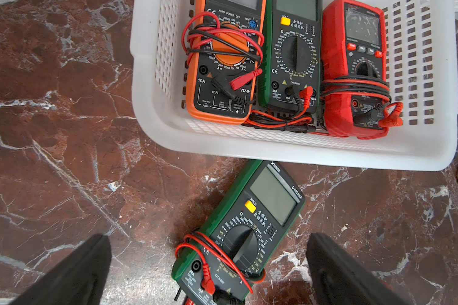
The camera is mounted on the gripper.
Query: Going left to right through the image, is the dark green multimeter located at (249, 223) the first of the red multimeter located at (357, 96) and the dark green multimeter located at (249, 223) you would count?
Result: yes
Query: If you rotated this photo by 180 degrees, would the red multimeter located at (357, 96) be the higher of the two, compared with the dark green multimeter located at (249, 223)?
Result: no
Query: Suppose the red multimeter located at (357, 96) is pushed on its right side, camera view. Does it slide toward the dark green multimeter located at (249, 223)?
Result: yes
